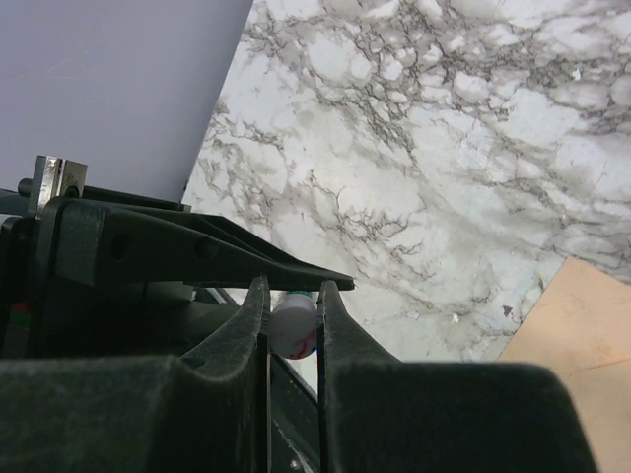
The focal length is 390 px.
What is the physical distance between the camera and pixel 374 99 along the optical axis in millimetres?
424

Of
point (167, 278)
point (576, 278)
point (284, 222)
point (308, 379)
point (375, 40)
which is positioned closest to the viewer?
point (167, 278)

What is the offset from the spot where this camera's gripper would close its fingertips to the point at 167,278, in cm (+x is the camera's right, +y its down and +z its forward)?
(-4.3, -0.7, -2.5)

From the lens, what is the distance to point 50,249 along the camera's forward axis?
10.0cm

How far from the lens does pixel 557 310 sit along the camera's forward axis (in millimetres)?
301

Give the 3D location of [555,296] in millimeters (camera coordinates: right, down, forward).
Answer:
(187, 45, 303)

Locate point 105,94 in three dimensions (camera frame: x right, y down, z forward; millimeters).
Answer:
(-307, -209, 552)

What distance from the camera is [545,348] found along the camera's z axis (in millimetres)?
304

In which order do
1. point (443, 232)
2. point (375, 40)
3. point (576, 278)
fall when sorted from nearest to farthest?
point (576, 278), point (443, 232), point (375, 40)

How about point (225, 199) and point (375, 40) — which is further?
point (225, 199)

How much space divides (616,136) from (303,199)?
315 millimetres

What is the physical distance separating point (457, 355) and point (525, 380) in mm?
350

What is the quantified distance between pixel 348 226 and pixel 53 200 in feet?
1.16

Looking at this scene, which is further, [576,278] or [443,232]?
[443,232]

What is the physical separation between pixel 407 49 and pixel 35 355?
41.2 cm

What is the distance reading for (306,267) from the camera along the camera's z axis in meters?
0.18

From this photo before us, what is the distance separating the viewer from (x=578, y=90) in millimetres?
301

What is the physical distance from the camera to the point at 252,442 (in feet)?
0.21

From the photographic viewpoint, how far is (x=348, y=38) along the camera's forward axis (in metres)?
0.45

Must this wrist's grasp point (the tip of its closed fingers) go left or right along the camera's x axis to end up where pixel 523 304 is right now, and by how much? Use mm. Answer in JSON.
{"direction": "right", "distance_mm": 176}

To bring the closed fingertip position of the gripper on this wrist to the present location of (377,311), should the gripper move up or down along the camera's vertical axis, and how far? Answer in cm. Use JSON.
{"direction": "down", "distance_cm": 5.7}

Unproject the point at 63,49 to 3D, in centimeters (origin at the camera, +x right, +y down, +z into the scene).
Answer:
(-33.0, -24.6, 49.5)

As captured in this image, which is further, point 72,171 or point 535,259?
point 535,259

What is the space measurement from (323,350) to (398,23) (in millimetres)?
421

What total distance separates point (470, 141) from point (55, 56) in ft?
1.71

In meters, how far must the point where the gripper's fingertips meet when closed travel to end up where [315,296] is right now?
0.02

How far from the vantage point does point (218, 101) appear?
0.61 m
